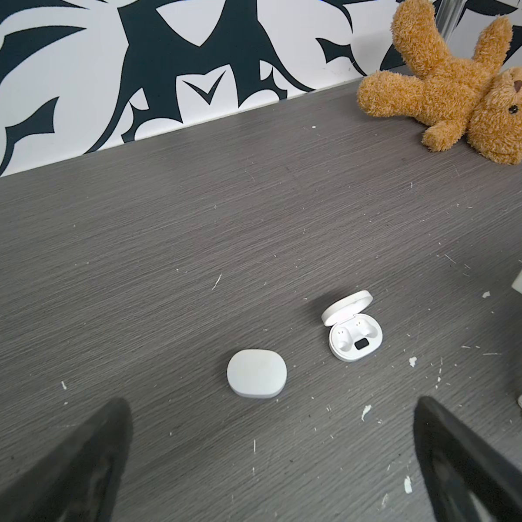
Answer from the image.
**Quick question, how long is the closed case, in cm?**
approximately 6.0 centimetres

